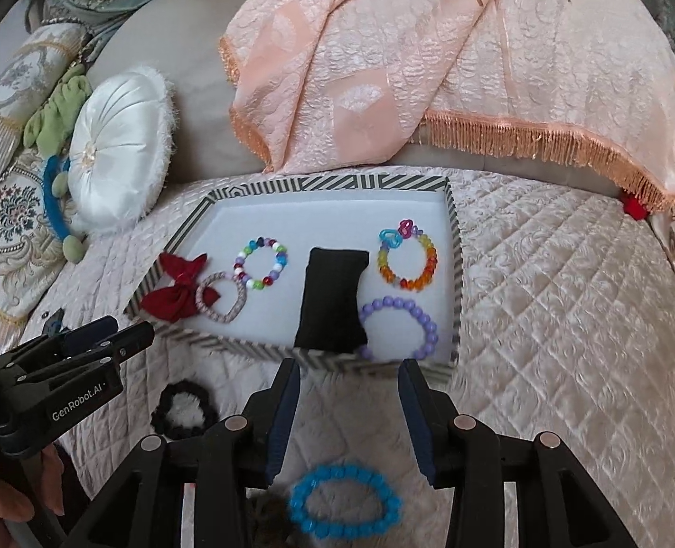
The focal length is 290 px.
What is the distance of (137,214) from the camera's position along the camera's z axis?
0.477 meters

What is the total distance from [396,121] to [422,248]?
19.3 centimetres

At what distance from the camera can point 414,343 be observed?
0.219m

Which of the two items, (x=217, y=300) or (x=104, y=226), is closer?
(x=217, y=300)

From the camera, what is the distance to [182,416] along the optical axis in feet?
0.679

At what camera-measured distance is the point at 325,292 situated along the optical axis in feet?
0.753

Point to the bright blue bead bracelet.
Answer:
(344, 501)

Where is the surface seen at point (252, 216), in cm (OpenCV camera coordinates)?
(-11.5, -7.9, 38.3)

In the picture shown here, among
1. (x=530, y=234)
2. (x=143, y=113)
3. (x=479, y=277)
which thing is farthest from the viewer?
(x=143, y=113)

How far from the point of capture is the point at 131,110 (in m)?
0.391

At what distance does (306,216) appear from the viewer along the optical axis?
35.8cm

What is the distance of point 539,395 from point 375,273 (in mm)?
181

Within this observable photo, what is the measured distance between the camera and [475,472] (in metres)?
0.052

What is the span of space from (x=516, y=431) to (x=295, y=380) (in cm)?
16.2

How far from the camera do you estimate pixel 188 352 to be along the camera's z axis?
0.255 meters

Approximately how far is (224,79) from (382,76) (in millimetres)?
307

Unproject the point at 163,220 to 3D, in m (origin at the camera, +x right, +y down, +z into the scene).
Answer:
(-0.324, -0.104, 0.471)

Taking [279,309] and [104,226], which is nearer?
[279,309]
